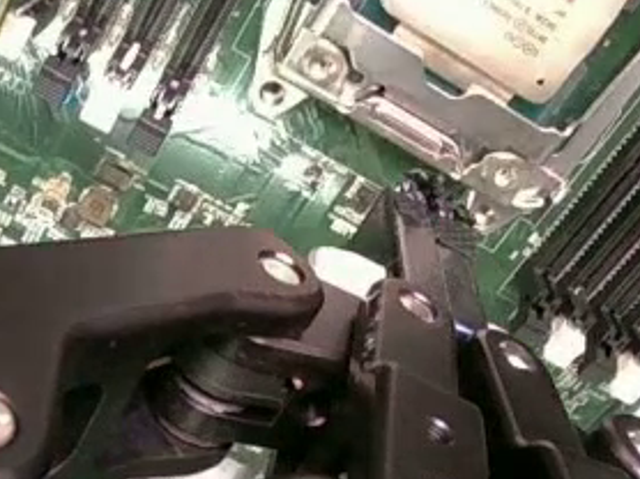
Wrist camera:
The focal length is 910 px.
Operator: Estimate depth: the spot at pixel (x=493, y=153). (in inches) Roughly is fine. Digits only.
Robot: 8
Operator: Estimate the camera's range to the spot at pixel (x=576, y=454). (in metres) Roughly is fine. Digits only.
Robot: 0.10
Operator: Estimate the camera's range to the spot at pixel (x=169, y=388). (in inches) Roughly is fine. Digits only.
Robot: 4
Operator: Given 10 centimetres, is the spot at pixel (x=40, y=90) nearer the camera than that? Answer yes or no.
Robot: no
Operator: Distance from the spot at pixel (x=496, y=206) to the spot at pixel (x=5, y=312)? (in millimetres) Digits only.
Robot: 144
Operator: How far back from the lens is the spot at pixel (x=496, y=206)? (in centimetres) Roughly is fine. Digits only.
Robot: 21
